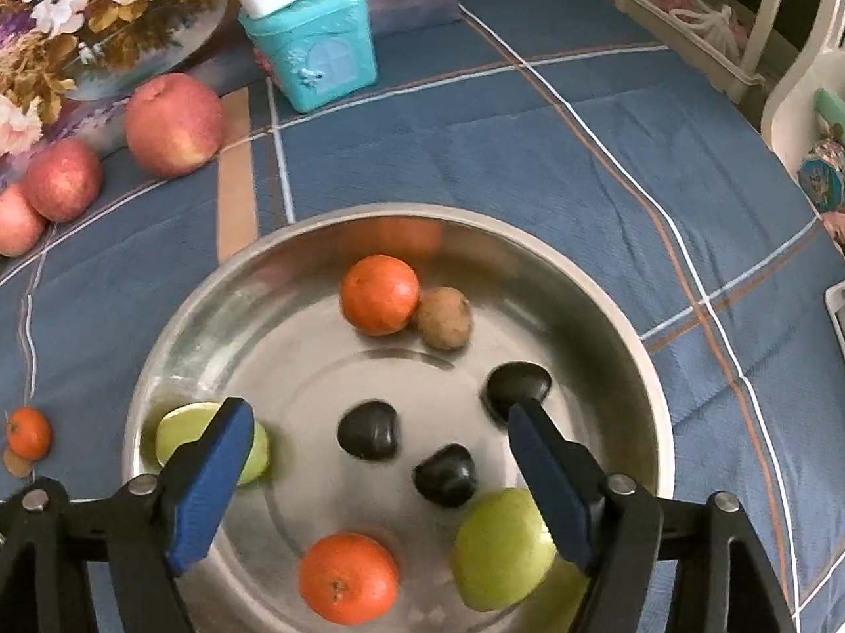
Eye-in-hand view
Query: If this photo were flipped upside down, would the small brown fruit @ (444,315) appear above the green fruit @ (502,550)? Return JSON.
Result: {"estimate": "no"}
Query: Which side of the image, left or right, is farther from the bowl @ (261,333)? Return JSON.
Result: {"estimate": "right"}
